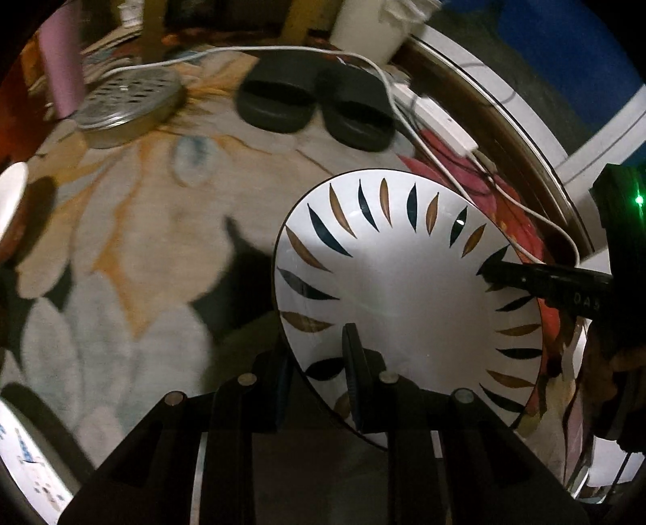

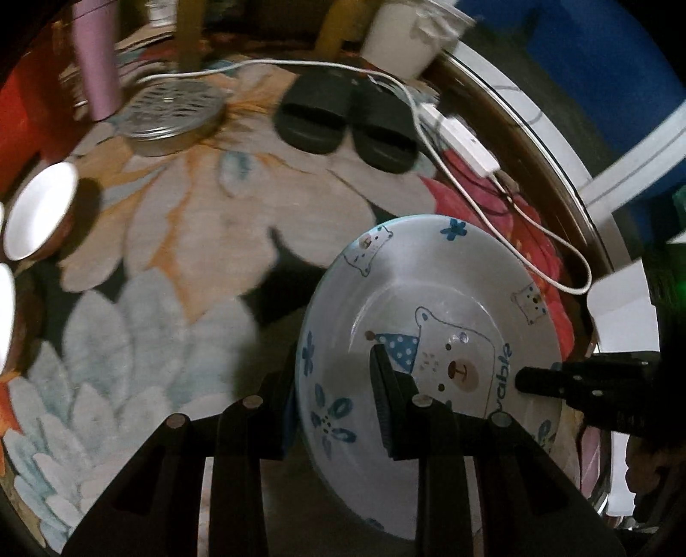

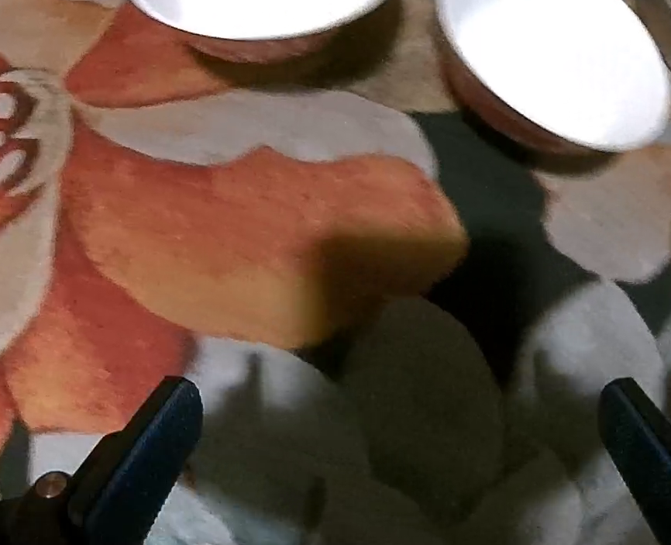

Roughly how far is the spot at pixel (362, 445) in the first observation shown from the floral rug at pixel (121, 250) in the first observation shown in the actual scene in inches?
The distance is about 9.0 inches.

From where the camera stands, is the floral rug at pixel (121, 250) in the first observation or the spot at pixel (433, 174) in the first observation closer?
The floral rug at pixel (121, 250) in the first observation sits closer.

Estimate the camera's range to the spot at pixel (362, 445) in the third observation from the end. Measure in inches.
5.7 inches, roughly.

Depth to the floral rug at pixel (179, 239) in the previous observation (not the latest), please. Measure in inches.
Roughly 7.9 inches from the viewpoint.

